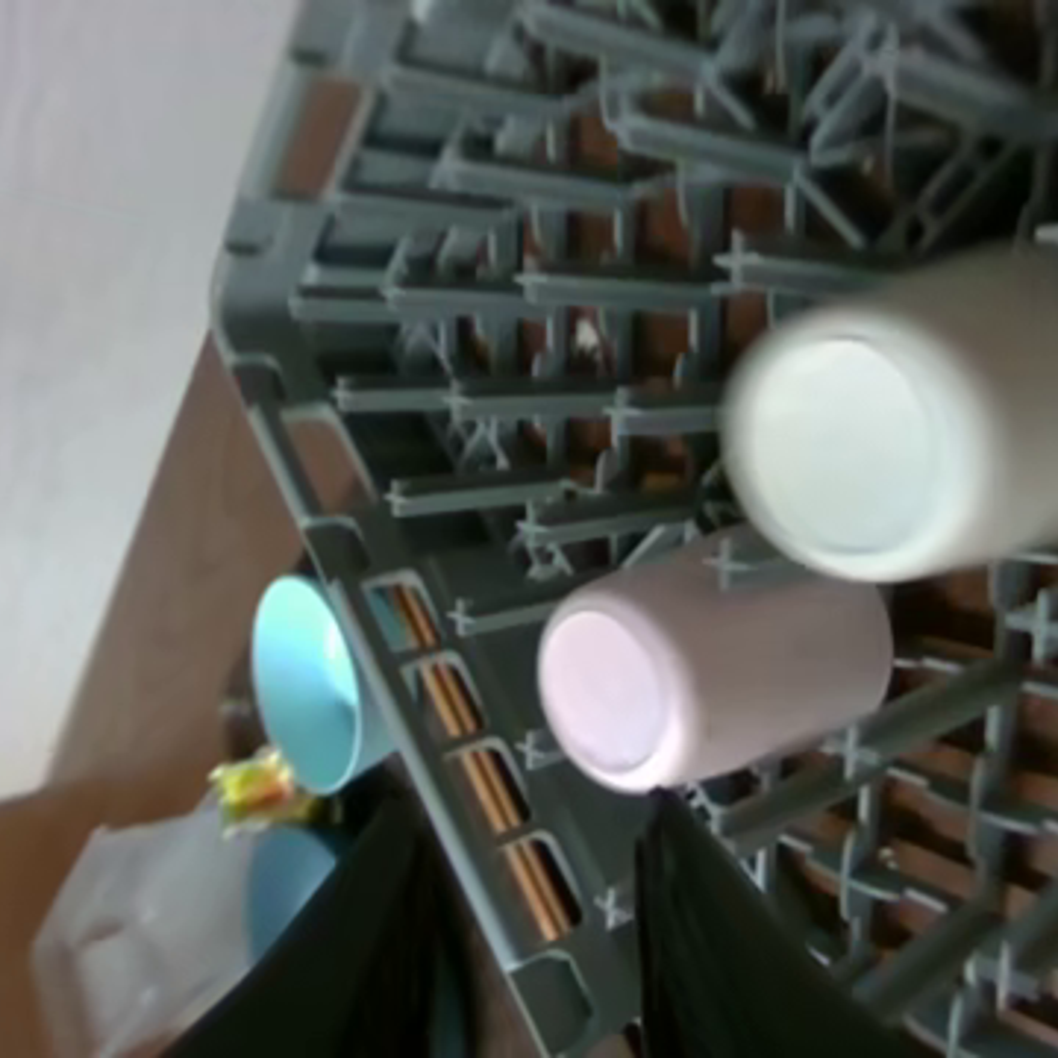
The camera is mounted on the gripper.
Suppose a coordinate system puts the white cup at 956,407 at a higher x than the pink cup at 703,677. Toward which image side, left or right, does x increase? right
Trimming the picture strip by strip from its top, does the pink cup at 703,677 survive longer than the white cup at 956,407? yes
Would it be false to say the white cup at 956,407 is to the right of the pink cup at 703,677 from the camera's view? no
